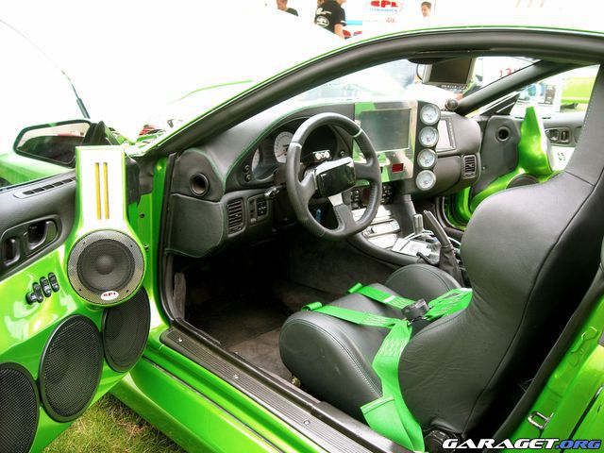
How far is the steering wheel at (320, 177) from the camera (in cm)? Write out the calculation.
Opposite edges: (333, 112), (333, 239)
Actual span: about 35.1 cm
Span in the image = 239 - 112 = 127 px
Focal length: about 610 px
Depth = focal length * actual span / span in the image = 610 * 35.1 / 127 = 168.6 cm
